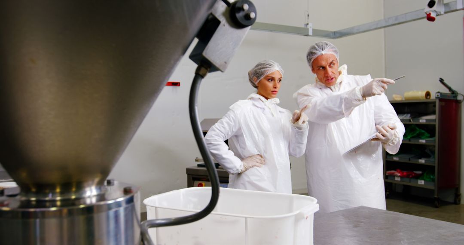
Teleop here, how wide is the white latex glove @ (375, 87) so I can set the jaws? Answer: 9 cm
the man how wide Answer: 60 cm
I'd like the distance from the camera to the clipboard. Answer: 291 cm
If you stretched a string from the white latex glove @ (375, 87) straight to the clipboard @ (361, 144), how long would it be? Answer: 37 cm
